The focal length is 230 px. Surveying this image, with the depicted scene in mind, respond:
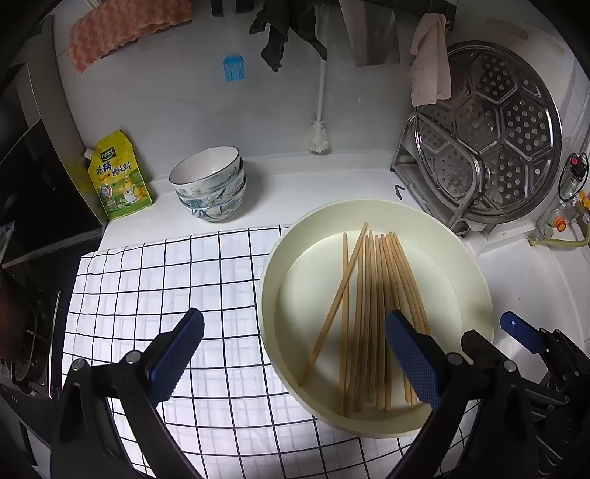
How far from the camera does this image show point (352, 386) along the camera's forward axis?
0.208 meters

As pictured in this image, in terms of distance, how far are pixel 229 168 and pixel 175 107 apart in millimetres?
176

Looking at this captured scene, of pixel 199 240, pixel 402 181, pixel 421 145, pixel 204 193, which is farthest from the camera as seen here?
pixel 402 181

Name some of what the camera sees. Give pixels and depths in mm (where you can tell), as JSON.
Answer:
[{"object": "stove", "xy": [25, 332]}, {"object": "white checked cloth", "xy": [166, 294], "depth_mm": 290}, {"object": "cream round tray", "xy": [280, 280], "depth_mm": 276}, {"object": "yellow seasoning pouch", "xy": [118, 177], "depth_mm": 340}, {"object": "steamer plate", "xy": [490, 136]}]

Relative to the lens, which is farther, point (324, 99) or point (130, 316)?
point (324, 99)

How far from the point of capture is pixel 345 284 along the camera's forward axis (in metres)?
0.278

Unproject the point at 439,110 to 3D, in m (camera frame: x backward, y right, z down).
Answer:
(-0.290, 0.263, -0.248)

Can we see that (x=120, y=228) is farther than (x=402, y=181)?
No

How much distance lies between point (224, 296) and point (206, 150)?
0.818 ft

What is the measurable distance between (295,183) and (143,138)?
1.051 feet

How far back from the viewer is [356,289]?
27.7 centimetres

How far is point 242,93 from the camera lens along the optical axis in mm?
309

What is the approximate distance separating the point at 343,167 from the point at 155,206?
410 millimetres

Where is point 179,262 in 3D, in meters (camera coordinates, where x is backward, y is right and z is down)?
(-0.317, -0.179, 0.024)

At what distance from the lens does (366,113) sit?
37.3 cm

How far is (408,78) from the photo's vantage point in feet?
1.003

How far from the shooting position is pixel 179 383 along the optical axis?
0.720 ft

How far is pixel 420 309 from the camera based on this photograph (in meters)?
0.256
